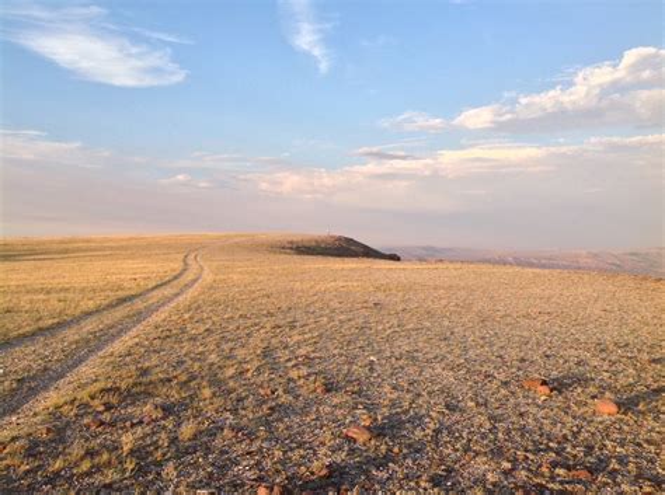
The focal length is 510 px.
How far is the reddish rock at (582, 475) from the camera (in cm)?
761.3
